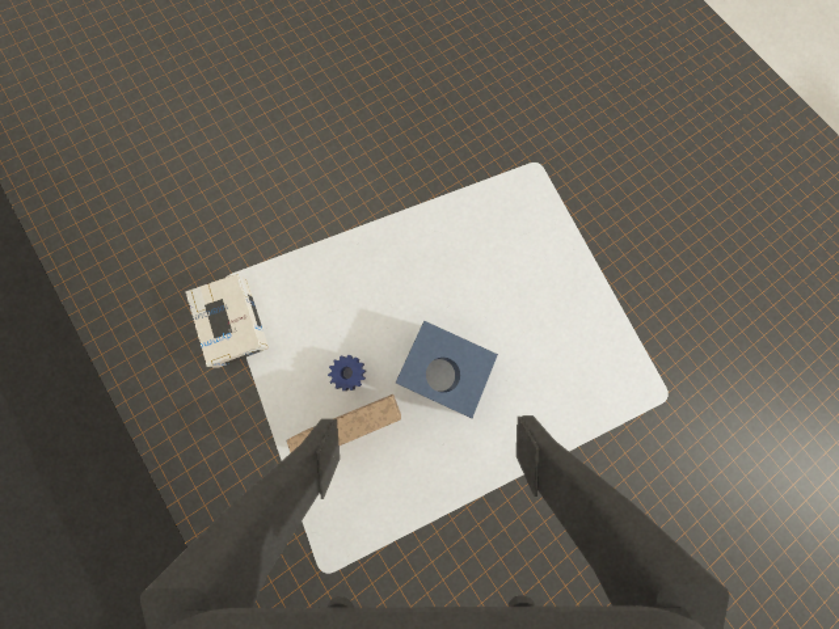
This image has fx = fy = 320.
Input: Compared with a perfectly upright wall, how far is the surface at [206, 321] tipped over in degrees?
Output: ~90 degrees
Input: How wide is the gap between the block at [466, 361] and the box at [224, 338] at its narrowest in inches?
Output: ~6 inches
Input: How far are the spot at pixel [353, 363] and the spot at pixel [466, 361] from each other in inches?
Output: ~5 inches
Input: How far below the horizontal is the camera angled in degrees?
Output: ~78 degrees
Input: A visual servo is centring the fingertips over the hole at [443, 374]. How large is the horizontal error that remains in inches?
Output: ~2 inches
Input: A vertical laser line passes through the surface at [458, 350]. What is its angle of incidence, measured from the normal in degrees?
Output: ~0 degrees
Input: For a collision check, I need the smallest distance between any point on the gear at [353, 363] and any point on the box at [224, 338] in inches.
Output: ~3 inches
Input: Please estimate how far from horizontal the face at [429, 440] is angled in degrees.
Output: ~0 degrees
